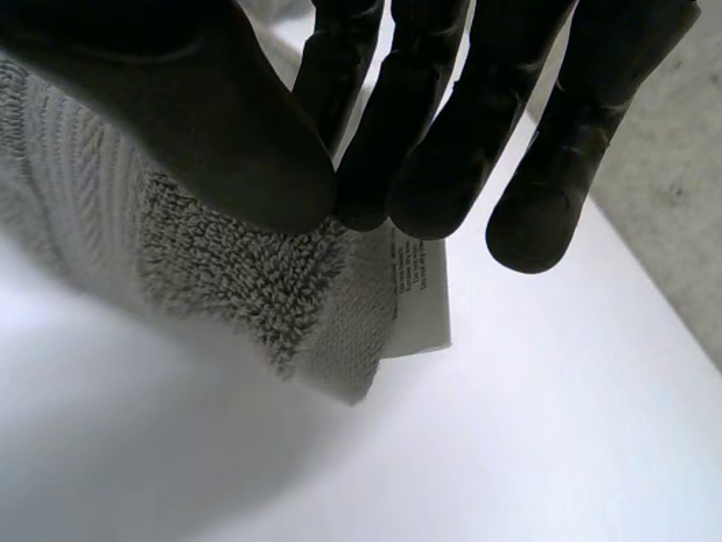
does the surface at 47,423 exceed 9cm in distance from the camera
Answer:
yep
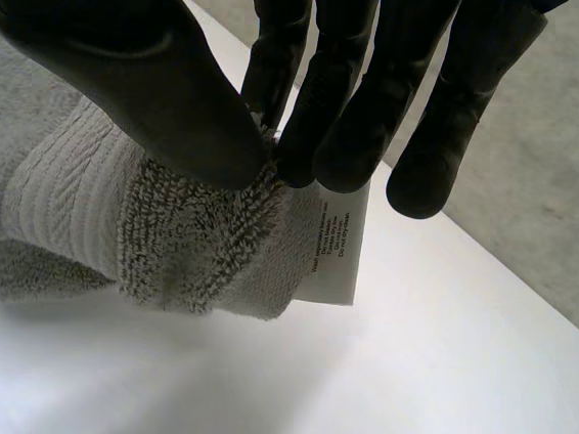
does the surface at 47,375 exceed 41cm in distance from the camera
Answer:
nope
